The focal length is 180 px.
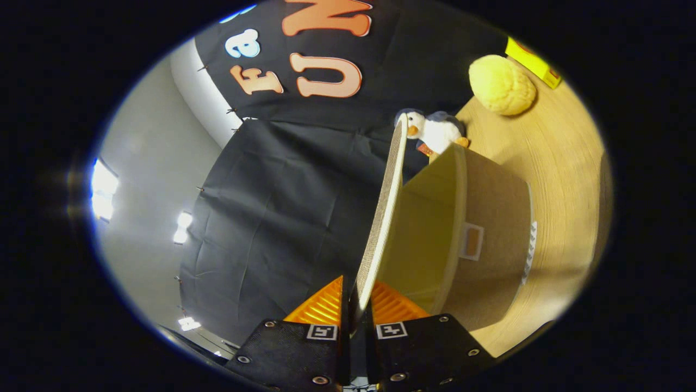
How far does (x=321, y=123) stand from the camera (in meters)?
1.005

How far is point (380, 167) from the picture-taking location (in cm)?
98.0

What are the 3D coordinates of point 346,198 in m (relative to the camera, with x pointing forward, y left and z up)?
(0.936, 0.037, 0.025)

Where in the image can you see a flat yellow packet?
[535, 62]

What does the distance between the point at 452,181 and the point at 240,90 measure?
1232 millimetres

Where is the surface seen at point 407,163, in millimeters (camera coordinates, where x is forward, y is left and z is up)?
(963, -306, 258)

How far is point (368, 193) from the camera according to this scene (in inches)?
37.61

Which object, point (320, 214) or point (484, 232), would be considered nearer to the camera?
point (484, 232)

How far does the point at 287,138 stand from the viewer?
1.026m

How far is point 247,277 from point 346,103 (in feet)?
3.785

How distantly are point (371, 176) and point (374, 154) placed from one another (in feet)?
0.480

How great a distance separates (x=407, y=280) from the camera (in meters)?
0.302

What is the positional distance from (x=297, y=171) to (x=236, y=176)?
0.410m

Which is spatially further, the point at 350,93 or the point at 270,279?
the point at 270,279

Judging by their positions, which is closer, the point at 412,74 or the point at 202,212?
the point at 412,74

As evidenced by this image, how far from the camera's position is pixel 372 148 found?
97.0cm

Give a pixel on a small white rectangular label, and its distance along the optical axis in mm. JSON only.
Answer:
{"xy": [471, 241], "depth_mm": 141}

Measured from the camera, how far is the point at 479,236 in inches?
5.68

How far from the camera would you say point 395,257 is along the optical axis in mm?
312

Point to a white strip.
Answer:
[530,253]
